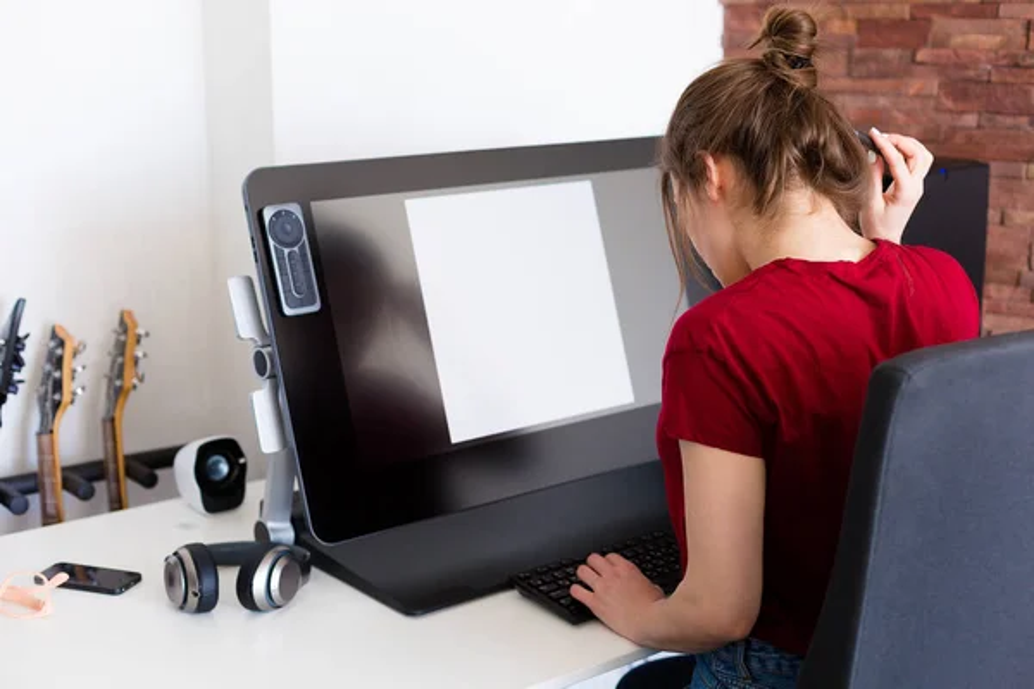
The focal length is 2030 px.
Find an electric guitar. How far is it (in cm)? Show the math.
Position in the image: (116, 403)
Edges: (111, 510), (128, 310)
Span in the image = sqrt((128 - 111)^2 + (510 - 310)^2) = 201 px
Actual span: about 29.3 cm
Depth = focal length * actual span / span in the image = 2030 * 29.3 / 201 = 295.9 cm
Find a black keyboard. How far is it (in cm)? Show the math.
Position in the image: (564, 576)
Edges: (523, 595), (678, 553)
Span in the image = sqrt((678 - 523)^2 + (595 - 553)^2) = 161 px
Actual span: about 19.7 cm
Depth = focal length * actual span / span in the image = 2030 * 19.7 / 161 = 248.4 cm
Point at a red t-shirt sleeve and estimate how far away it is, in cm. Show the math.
Position in the image: (707, 403)
Edges: (664, 360), (757, 455)
Span in the image = sqrt((757 - 664)^2 + (455 - 360)^2) = 133 px
Actual span: about 14.4 cm
Depth = focal length * actual span / span in the image = 2030 * 14.4 / 133 = 219.8 cm
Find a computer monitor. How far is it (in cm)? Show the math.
Position in the image: (471, 355)
Edges: (388, 603), (543, 148)
Span in the image = sqrt((543 - 388)^2 + (603 - 148)^2) = 481 px
Actual span: about 62.8 cm
Depth = focal length * actual span / span in the image = 2030 * 62.8 / 481 = 265.0 cm
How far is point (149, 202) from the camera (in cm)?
305.8
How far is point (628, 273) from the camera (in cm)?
284.8
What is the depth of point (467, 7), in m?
3.074
